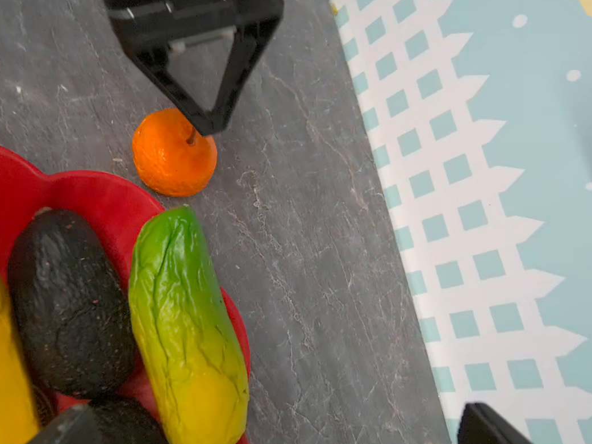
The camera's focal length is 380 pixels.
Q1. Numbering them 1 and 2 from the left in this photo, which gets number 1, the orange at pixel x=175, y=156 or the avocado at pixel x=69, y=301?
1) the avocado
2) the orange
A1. 1)

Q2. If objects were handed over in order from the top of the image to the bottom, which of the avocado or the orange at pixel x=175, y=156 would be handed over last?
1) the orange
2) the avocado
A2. 2)

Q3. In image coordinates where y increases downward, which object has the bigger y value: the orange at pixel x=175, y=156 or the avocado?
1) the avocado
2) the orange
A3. 1)

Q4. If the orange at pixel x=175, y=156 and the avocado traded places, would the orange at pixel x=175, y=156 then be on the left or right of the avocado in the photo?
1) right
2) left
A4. 2)

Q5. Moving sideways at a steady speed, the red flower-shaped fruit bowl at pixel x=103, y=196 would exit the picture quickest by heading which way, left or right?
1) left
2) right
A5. 1)

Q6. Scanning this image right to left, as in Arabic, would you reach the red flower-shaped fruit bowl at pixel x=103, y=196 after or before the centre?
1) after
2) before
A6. 1)

